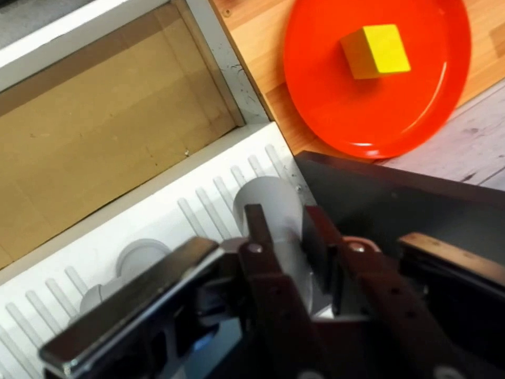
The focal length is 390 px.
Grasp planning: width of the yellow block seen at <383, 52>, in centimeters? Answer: About 4.6 cm
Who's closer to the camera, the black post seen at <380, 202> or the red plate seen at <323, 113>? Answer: The black post
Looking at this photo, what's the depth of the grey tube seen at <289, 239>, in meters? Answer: About 0.155 m
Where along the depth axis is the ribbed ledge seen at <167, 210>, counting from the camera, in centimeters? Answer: About 34.1 cm
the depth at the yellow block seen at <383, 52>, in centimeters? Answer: About 29.4 cm
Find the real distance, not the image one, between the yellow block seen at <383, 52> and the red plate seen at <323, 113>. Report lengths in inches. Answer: About 2.6 in
